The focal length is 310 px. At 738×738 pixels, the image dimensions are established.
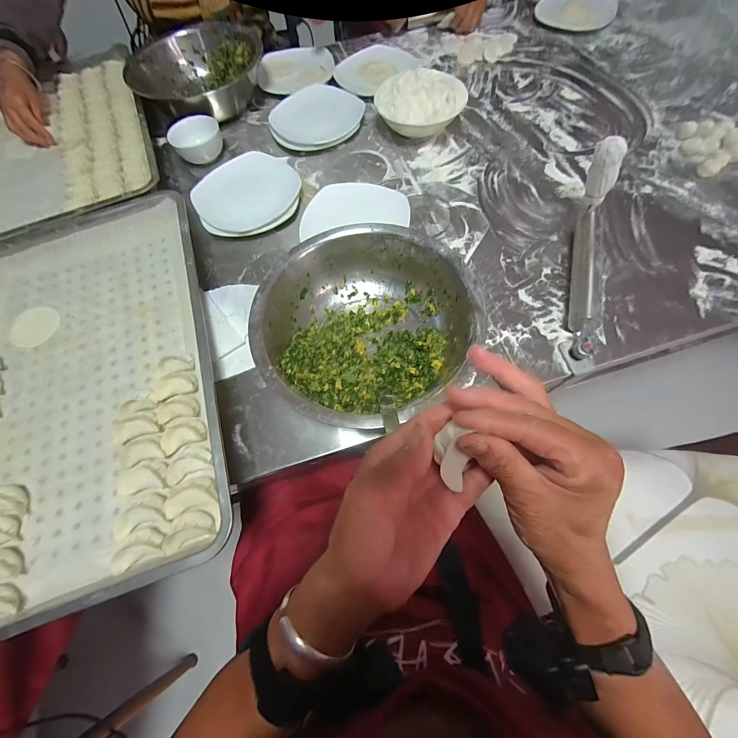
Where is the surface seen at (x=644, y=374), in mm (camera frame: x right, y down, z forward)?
(1052, 21, 1203)

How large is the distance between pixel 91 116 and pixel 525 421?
1.086 meters

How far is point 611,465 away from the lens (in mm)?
175

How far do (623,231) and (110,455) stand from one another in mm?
844

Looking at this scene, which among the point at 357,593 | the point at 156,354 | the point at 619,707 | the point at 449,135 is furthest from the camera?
the point at 449,135

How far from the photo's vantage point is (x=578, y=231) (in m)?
0.497

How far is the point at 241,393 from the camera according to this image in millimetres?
448

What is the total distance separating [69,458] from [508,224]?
2.475 ft

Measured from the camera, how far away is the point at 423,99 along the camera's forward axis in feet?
1.982

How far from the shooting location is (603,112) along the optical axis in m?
0.645

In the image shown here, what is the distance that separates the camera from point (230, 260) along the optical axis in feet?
1.816

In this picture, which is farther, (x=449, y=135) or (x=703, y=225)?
(x=449, y=135)

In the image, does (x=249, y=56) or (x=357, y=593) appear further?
(x=249, y=56)

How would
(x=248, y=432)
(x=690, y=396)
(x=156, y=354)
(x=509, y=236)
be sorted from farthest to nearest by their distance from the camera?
(x=690, y=396) > (x=509, y=236) > (x=156, y=354) > (x=248, y=432)

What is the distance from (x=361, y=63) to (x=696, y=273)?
818mm

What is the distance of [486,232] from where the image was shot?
0.534m

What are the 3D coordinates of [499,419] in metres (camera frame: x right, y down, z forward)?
(0.079, 0.030, 0.191)

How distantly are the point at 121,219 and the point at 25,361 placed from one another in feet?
0.908

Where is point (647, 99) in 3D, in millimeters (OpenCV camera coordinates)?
(585, -565, 661)

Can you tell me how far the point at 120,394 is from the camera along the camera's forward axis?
1.489 feet

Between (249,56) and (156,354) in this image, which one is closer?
(156,354)

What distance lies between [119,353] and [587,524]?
23.98 inches

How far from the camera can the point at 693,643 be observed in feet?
1.290
